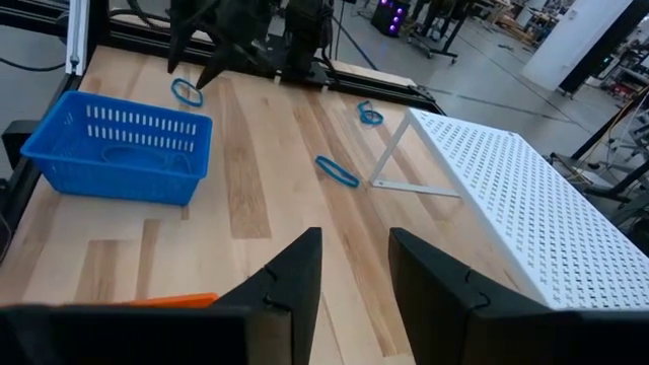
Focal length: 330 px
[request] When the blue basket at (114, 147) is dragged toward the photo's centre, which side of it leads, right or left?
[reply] right
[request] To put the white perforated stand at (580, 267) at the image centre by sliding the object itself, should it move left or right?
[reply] left
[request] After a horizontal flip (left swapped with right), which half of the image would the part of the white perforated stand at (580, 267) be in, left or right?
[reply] left
